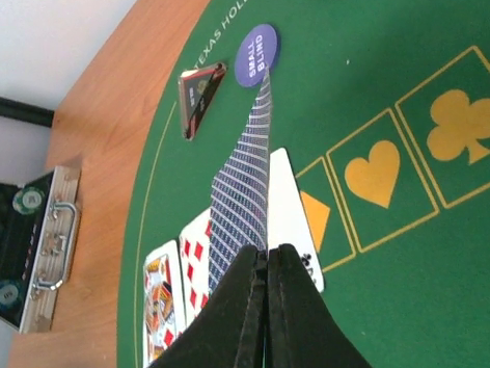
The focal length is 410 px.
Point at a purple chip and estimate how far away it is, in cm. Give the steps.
Position in the image: (260, 47)
Edges: (242, 86), (271, 26)
Span in the image = √((271 − 242)² + (86 − 26)²) = 67 px
Physical span ≈ 4.6 cm
Depth = focal length × physical span / span in the image = 410 × 4.6 / 67 = 28.1 cm
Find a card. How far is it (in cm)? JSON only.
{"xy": [163, 284], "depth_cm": 30.2}
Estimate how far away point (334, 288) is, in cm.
19.1
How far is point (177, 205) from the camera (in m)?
0.327
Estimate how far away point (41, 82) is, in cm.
74.9
